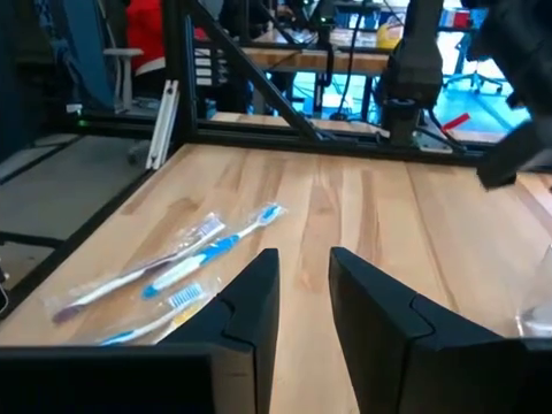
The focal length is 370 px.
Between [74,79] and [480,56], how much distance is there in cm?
62.8

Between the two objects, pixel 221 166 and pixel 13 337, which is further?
pixel 221 166

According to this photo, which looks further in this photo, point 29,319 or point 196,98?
point 196,98

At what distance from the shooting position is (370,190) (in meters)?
0.52

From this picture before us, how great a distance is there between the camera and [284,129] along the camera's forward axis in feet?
2.15

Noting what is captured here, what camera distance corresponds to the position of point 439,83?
1.764 feet

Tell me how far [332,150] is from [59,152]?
2566 mm

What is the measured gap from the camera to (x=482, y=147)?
0.62m

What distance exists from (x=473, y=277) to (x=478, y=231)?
9.0 centimetres

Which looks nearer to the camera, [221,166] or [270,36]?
[221,166]

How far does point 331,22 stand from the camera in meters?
1.64

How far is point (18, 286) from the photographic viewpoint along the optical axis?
1.115ft

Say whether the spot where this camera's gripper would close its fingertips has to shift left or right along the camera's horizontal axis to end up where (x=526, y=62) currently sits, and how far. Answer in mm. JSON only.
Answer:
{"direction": "right", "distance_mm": 164}

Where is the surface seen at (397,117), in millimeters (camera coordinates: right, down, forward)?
(191, -140, 590)

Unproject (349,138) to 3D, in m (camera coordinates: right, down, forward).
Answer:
(0.122, -0.114, 0.628)

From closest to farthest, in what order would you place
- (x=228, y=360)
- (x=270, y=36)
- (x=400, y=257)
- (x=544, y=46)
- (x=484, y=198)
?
(x=228, y=360), (x=544, y=46), (x=400, y=257), (x=484, y=198), (x=270, y=36)

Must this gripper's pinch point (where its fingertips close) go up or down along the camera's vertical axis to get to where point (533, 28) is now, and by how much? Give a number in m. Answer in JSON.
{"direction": "up", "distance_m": 0.141}

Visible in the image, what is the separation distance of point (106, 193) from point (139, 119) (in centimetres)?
23.2

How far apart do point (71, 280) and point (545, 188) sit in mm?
614

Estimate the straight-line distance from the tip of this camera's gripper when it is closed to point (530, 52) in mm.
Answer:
254

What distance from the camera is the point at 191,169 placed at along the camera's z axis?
562 mm

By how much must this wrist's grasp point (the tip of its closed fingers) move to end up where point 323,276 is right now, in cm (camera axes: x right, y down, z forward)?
(3.6, 4.9, 25.5)

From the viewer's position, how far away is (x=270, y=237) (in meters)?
0.42

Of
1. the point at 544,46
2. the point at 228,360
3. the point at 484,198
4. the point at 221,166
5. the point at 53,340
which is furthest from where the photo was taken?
the point at 221,166

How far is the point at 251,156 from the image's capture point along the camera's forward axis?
1.988 feet

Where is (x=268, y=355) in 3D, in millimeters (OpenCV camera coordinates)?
(-1, 29, 74)

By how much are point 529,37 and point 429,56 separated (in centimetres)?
28.5
